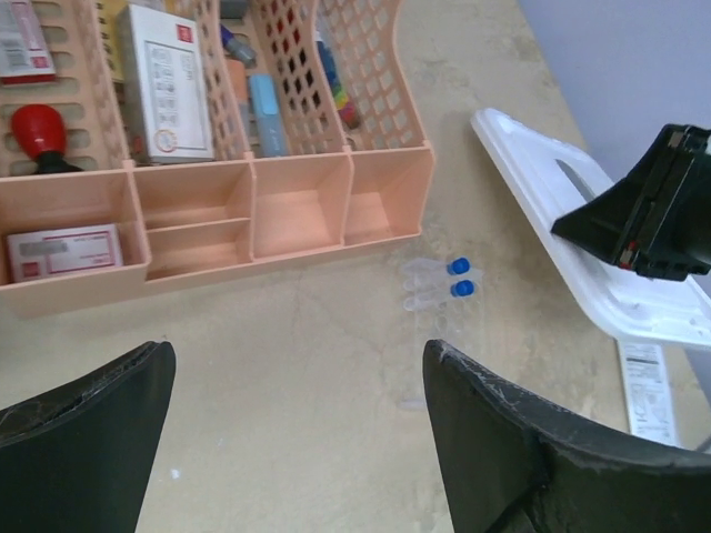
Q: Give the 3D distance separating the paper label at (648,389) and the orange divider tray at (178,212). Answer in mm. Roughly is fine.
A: 557
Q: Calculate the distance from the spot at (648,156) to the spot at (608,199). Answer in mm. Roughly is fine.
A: 43
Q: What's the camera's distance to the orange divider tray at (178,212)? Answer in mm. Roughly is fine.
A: 369
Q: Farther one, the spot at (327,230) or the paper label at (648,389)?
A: paper label at (648,389)
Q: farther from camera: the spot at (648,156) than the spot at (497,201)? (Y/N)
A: N
